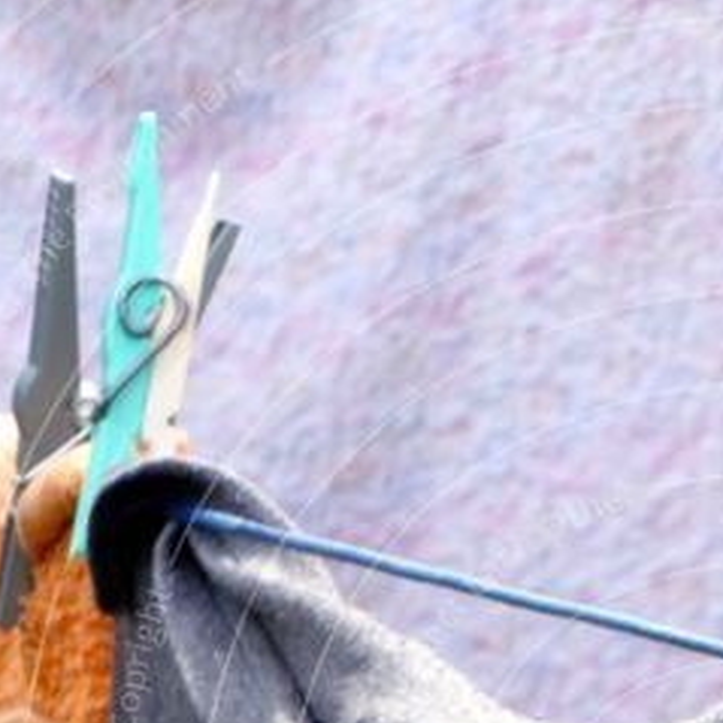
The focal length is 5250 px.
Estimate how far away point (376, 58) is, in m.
1.030
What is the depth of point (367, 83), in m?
1.029
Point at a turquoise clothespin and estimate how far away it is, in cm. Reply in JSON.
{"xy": [125, 328], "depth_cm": 86.7}
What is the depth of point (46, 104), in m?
1.071
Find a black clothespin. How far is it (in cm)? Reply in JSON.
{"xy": [62, 382], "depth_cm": 89.1}
